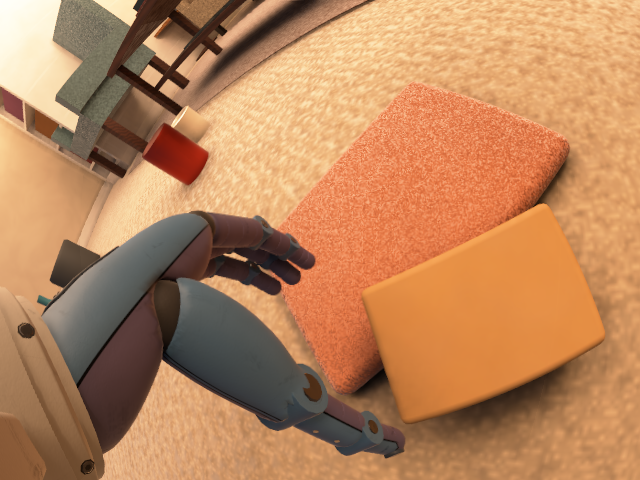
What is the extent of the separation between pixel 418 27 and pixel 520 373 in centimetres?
52.8

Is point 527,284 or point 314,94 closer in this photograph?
point 527,284

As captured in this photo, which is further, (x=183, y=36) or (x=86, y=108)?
(x=183, y=36)

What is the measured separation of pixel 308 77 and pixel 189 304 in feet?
2.008

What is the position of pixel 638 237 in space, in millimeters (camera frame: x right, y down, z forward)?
(239, -2, 139)

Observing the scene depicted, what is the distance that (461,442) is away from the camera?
0.172m

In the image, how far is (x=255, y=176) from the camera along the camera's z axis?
0.520 metres

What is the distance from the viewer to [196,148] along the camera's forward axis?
2.351ft

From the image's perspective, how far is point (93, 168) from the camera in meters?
2.253

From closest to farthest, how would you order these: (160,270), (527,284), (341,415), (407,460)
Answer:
(160,270), (341,415), (527,284), (407,460)

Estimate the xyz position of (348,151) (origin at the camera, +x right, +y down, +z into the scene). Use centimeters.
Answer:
(3.3, -10.4, 34.7)

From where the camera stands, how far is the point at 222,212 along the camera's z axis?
0.545 meters

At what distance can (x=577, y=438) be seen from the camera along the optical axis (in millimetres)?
120

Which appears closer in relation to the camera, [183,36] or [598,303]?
[598,303]

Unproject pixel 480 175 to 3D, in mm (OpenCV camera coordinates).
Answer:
(134, -54, 227)

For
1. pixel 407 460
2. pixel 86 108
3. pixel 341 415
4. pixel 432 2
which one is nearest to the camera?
pixel 341 415

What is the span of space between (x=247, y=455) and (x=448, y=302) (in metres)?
0.289

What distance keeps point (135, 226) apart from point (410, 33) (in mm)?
1075

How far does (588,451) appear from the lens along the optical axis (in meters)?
0.110

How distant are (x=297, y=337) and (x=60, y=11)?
103.02 inches

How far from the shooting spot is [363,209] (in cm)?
29.5

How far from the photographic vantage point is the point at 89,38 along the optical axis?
4.651 ft

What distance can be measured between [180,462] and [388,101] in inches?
23.97
